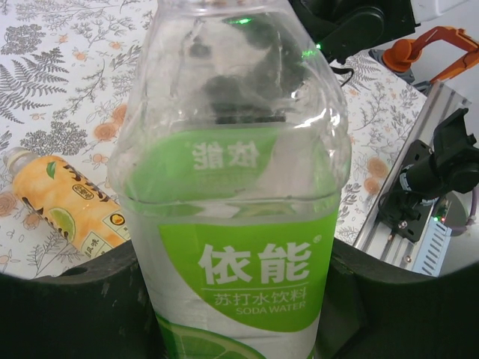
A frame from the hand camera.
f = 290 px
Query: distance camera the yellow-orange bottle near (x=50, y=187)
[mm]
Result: About 297 millimetres.
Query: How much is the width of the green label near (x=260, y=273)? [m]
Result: Approximately 0.041 metres.
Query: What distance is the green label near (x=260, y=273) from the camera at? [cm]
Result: I'd estimate 8.0 centimetres.
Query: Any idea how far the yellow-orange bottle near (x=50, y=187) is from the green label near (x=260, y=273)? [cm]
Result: approx 29.4 centimetres
